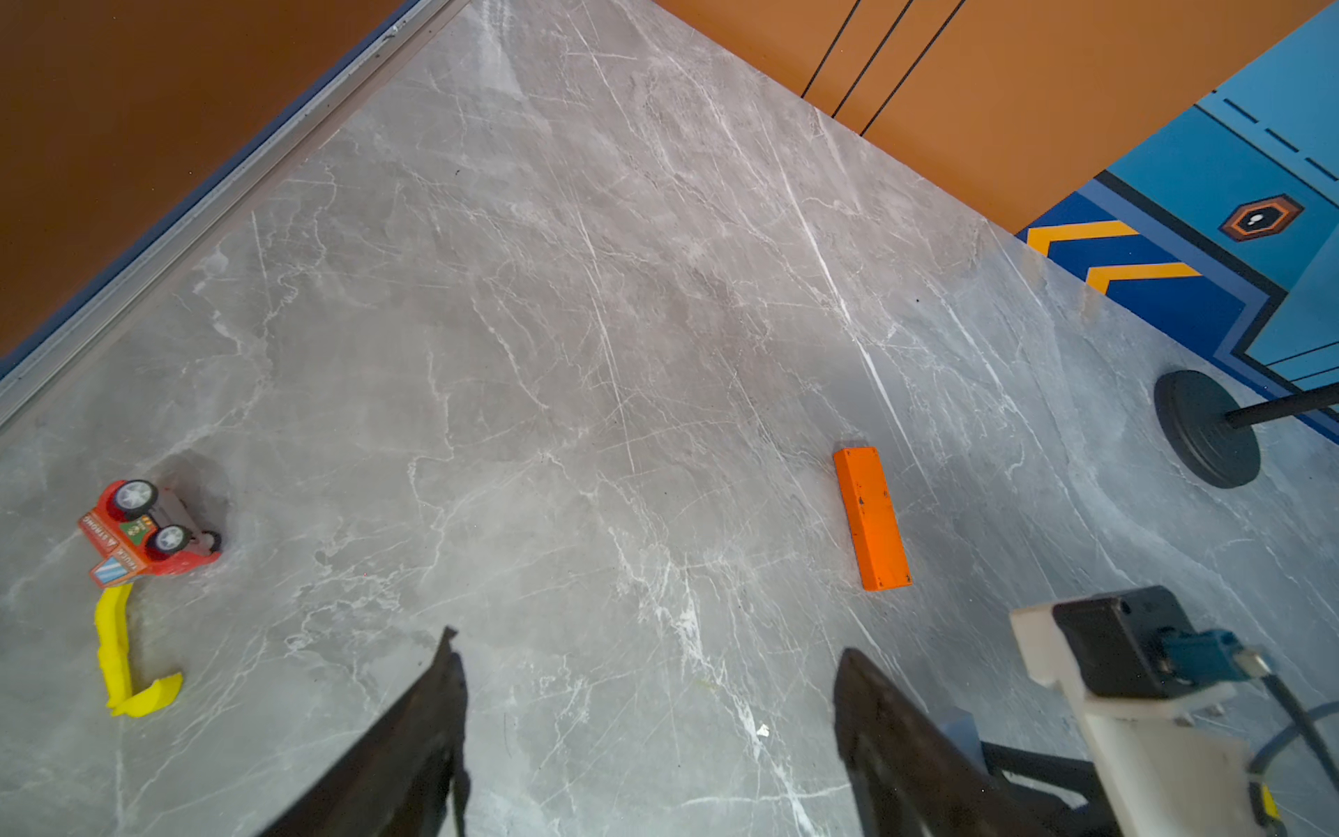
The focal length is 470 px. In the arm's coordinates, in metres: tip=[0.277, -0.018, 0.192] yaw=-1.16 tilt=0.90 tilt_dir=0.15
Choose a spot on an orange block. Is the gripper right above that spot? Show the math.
Orange block: at (870, 517)
Going straight down, the gripper lands at: (555, 639)
Error right in the picture: about 0.203 m
Error up in the picture: about 0.068 m
Picture right, in the arm's axes = (cos(yaw), sin(yaw)) = (cos(-1.16), sin(-1.16)) = (0.399, -0.917)
Picture up, in the arm's axes = (-sin(yaw), cos(yaw)) = (0.917, 0.399)
Move = error right * picture right + error up * picture up = 0.203 * (0.399, -0.917) + 0.068 * (0.917, 0.399) = (0.143, -0.159) m
Goal = tip + move = (0.277, -0.018) + (0.143, -0.159) = (0.420, -0.177) m
Distance to move = sqrt(0.143^2 + (-0.159)^2) = 0.214 m
Lined up (within 0.02 m)? 0.214 >= 0.02, so no
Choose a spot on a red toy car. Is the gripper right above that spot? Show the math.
Red toy car: at (141, 531)
Going straight down, the gripper lands at: (555, 639)
Error right in the picture: about -0.179 m
Error up in the picture: about 0.042 m
Picture right, in the arm's axes = (cos(yaw), sin(yaw)) = (cos(-1.16), sin(-1.16)) = (0.399, -0.917)
Picture up, in the arm's axes = (-sin(yaw), cos(yaw)) = (0.917, 0.399)
Move = error right * picture right + error up * picture up = -0.179 * (0.399, -0.917) + 0.042 * (0.917, 0.399) = (-0.033, 0.181) m
Goal = tip + move = (0.277, -0.018) + (-0.033, 0.181) = (0.244, 0.163) m
Distance to move = sqrt((-0.033)^2 + 0.181^2) = 0.184 m
Lined up (within 0.02 m)? 0.184 >= 0.02, so no
